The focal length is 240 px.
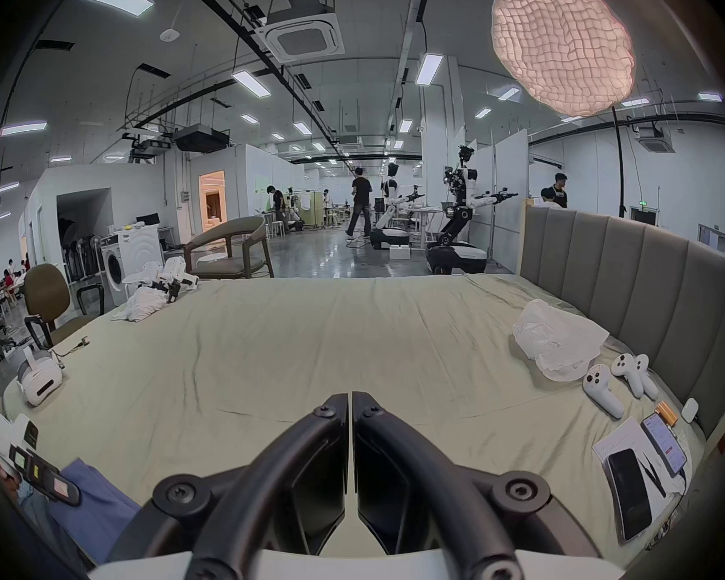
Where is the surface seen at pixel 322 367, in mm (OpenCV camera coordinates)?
(-81, 160, 468)

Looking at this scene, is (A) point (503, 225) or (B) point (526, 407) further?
(A) point (503, 225)

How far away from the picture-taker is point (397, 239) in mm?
3965

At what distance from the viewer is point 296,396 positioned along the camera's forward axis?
385 millimetres

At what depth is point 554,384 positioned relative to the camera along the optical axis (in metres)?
0.36

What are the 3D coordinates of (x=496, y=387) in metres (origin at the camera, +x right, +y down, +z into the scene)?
(0.259, 0.185, 0.387)

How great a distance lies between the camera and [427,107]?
480.8 centimetres

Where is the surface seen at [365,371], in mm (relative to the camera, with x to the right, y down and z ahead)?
(7, 162, 457)

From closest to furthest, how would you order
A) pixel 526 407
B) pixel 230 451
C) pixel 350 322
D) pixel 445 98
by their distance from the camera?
pixel 230 451
pixel 526 407
pixel 350 322
pixel 445 98

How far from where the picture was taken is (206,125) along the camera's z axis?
16.452ft

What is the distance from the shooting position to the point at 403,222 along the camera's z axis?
4358 mm

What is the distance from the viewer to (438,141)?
16.604 feet

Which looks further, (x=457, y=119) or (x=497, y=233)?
(x=457, y=119)

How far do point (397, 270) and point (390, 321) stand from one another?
7.938 ft

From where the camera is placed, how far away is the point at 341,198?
7.21m

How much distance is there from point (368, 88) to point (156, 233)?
22.110ft

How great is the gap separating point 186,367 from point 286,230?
6939 mm

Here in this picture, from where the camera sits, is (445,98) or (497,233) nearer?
(497,233)

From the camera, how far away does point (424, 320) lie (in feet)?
2.15

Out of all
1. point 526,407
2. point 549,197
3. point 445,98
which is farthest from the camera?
point 445,98

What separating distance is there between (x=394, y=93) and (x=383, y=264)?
18.147ft

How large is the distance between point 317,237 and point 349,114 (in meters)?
4.62

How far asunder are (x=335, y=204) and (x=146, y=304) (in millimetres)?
7158
